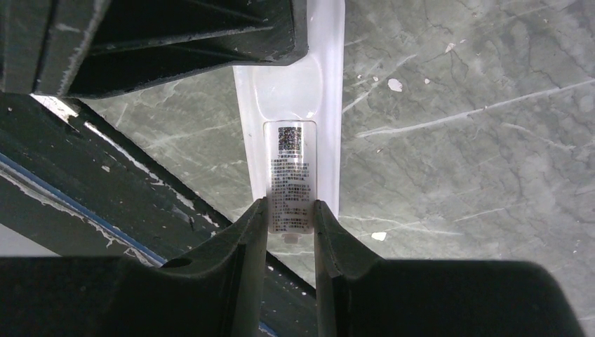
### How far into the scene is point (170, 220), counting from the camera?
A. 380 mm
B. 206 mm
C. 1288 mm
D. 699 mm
B. 206 mm

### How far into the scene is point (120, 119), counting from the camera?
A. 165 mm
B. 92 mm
A. 165 mm

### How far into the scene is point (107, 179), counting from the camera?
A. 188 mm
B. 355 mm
A. 188 mm

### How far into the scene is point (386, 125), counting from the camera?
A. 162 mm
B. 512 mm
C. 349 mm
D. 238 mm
A. 162 mm

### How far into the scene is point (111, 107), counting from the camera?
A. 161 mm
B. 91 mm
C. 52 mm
A. 161 mm

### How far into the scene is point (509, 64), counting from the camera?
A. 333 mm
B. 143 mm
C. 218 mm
B. 143 mm

